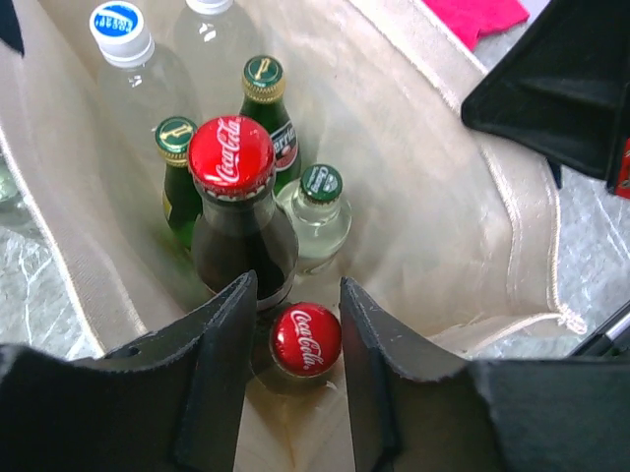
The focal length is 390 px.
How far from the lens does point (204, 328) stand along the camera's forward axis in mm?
91

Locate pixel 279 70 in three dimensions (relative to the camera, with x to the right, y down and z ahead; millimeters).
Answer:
(-22, -109, 248)

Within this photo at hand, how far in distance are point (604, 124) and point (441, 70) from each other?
8.3 centimetres

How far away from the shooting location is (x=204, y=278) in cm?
20.1

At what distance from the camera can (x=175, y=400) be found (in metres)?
0.064

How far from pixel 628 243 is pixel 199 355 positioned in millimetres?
556

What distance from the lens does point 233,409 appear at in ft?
0.357

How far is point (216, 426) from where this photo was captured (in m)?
0.091

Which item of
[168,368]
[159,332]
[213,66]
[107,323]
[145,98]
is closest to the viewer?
[168,368]

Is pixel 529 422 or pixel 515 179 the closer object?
pixel 529 422

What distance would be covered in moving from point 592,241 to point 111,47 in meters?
0.519

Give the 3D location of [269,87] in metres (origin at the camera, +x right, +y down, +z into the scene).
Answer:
(-0.028, -0.097, 0.246)

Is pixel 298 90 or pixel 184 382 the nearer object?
pixel 184 382

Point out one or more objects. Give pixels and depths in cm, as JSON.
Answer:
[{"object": "Coca-Cola bottle", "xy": [307, 339], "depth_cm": 13.9}, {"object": "canvas bag", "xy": [423, 196], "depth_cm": 24.3}]

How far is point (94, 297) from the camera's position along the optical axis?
0.132 meters

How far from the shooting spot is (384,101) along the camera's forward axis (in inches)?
9.31

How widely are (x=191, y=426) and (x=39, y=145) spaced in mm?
139

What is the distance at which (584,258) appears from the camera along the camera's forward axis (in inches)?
17.58
